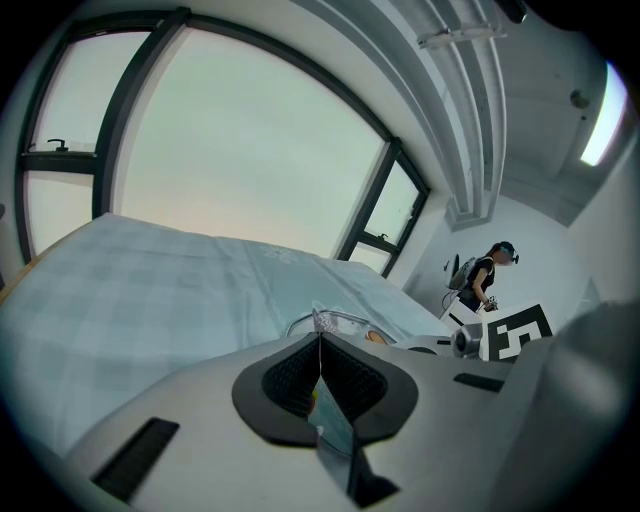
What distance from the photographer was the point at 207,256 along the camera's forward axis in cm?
37.1

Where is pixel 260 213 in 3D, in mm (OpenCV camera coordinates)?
(-363, -265, 879)

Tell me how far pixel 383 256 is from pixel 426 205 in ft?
2.715

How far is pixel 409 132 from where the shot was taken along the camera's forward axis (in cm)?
83.5

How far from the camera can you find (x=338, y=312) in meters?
0.390

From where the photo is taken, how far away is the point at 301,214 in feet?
3.337

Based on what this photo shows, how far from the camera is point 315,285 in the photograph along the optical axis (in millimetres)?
483

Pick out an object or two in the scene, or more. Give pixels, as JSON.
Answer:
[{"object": "person", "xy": [482, 280]}]

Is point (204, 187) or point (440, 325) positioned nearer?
point (440, 325)

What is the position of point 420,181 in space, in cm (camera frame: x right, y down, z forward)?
(110.1, -81.9, 137.2)

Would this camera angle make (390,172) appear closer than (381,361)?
No

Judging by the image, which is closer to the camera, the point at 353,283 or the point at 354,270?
the point at 353,283

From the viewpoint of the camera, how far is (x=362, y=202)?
119.4cm

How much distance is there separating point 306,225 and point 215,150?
730mm

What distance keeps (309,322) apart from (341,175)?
103.3 cm

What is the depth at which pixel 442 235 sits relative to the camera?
5.561ft

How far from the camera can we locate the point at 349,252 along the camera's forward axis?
1.319 m

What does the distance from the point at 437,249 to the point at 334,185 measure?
1766 mm
